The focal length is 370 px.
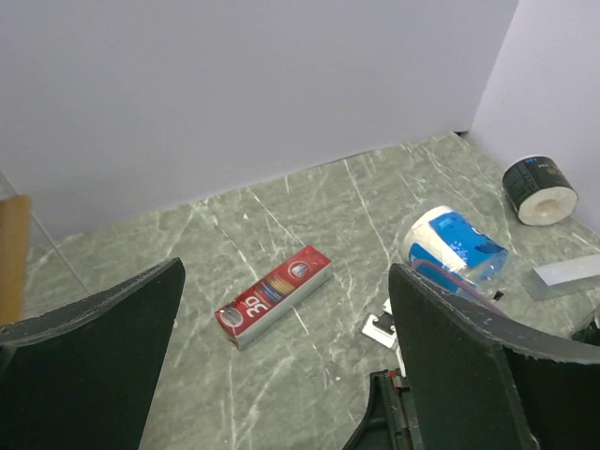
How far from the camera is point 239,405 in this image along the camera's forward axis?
1.578 feet

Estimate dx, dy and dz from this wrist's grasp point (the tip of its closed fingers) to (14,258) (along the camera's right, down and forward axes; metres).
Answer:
(-0.253, 0.010, 0.181)

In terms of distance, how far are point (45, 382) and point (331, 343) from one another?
503 mm

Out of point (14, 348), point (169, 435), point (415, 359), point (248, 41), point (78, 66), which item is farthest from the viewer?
point (248, 41)

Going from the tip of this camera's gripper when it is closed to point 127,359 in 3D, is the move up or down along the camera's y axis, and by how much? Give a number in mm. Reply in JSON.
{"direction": "down", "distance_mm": 20}

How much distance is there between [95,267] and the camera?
639mm

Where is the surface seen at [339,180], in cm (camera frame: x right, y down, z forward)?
(9.0, -10.3, 80.9)

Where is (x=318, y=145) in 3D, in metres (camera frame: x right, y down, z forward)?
(0.043, -0.181, 0.815)

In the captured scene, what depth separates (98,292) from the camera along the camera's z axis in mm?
604

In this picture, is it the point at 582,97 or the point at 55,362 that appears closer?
the point at 55,362

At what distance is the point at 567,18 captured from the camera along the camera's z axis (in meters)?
0.682

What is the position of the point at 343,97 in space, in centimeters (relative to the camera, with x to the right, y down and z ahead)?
(9.2, -26.7, 75.1)

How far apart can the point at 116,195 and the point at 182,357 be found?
13.64 inches

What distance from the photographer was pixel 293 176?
819 mm

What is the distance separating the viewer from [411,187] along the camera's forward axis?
795mm

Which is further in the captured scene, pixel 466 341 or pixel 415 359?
pixel 415 359

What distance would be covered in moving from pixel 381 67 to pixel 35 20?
575 millimetres

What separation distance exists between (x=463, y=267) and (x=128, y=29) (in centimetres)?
58.6

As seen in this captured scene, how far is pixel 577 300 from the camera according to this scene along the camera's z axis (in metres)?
0.595

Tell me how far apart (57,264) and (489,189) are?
0.867m

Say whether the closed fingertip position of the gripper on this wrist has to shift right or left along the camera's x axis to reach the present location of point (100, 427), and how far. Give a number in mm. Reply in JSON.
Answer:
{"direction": "left", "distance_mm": 43}

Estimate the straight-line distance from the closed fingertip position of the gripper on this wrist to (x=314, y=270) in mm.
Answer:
442

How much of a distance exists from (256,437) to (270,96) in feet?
1.823

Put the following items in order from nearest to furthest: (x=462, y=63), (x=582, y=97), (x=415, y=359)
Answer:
(x=415, y=359) → (x=582, y=97) → (x=462, y=63)

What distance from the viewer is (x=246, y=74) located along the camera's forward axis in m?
0.634

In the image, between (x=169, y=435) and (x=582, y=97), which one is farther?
(x=582, y=97)

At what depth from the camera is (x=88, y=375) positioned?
84 mm
